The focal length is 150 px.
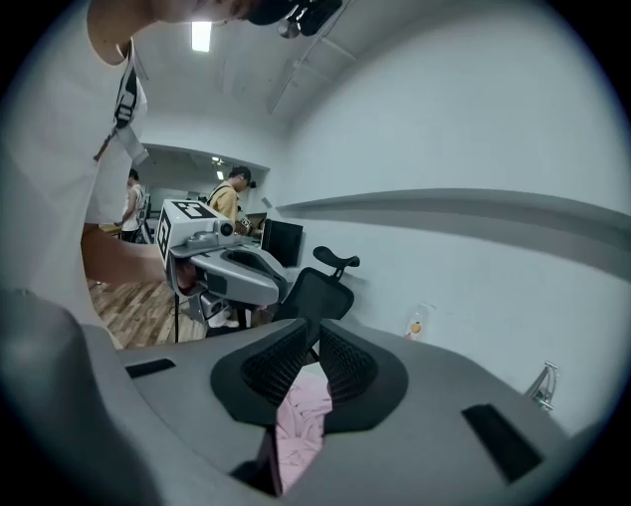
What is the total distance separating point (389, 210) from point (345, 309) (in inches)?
24.81

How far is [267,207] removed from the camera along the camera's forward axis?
8.752 ft

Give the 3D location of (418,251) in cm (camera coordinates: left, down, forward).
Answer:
(-52.7, -0.5, 68.5)

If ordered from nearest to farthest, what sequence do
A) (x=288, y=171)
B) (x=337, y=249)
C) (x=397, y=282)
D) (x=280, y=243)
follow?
1. (x=397, y=282)
2. (x=337, y=249)
3. (x=280, y=243)
4. (x=288, y=171)

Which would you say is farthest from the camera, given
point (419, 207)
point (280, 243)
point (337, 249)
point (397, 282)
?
point (280, 243)

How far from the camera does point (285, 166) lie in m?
2.17

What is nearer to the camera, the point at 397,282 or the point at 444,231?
the point at 444,231

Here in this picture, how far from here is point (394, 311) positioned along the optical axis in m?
0.76

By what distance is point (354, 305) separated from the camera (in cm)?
102.1

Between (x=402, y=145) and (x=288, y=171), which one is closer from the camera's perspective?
(x=402, y=145)

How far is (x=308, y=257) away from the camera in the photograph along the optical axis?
5.353ft

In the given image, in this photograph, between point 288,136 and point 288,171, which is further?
point 288,136

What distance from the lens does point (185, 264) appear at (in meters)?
0.14

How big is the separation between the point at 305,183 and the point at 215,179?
5.92 meters

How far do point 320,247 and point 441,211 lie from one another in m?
0.78

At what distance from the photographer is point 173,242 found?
126 mm

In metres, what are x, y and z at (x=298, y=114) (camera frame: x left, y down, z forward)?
(0.285, -2.320, 1.955)

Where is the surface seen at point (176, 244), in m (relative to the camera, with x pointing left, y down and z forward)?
(0.152, -0.008, 0.130)

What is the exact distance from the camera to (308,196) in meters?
1.42

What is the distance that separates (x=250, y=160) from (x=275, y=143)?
1.755 feet

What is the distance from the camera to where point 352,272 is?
107.1cm

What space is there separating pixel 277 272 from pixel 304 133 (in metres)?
2.21

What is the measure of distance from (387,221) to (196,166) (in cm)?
724.8
